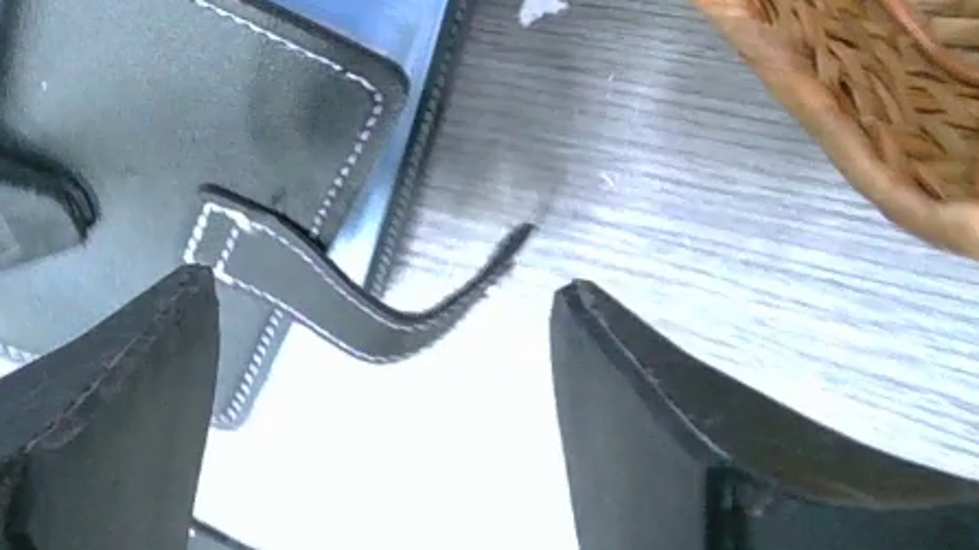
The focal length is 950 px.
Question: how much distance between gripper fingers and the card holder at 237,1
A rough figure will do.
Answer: 5cm.

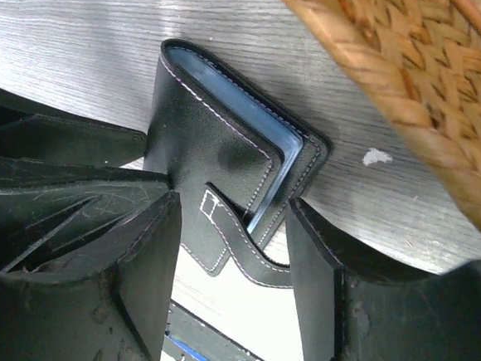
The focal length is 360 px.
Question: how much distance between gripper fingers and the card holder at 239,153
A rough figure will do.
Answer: 2cm.

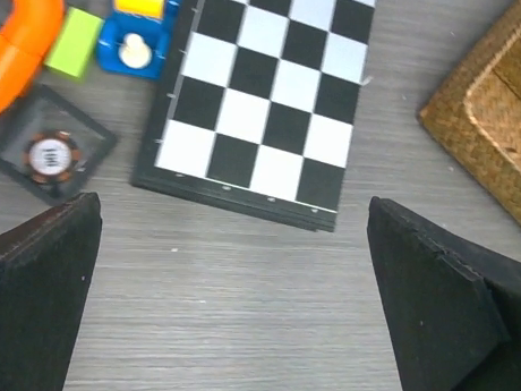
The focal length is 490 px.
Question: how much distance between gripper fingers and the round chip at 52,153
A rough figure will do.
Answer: 26cm.

